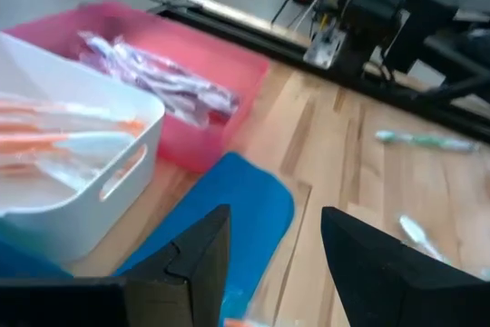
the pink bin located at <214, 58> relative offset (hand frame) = 2.4 inches to the left / 2.2 inches up / 13.4 inches forward.
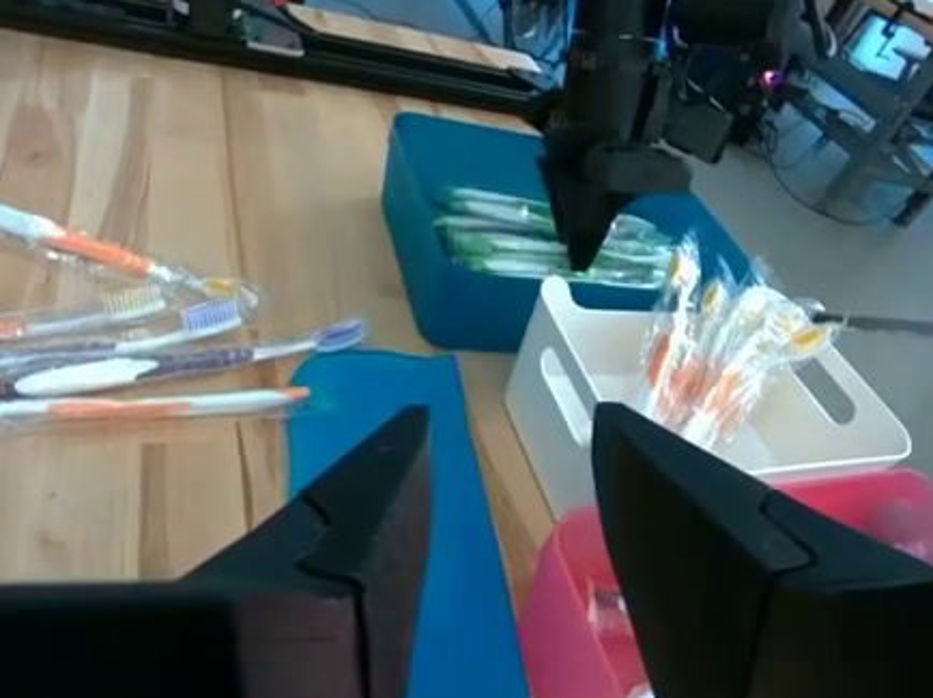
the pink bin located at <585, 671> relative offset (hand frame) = 1.4 inches to the right / 6.0 inches down / 3.9 inches forward.
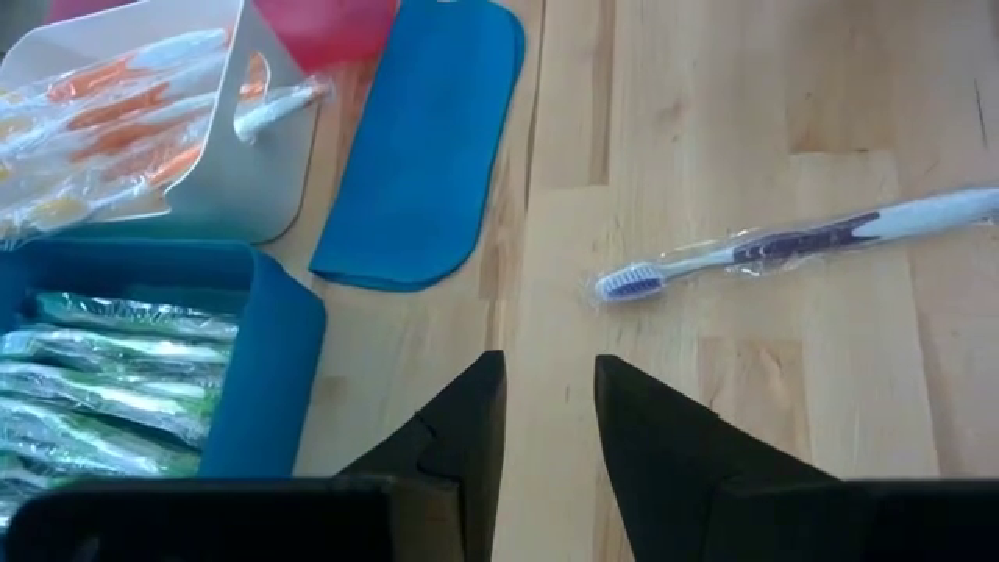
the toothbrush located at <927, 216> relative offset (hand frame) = 6.9 inches to the right / 0.4 inches up / 4.7 inches forward.
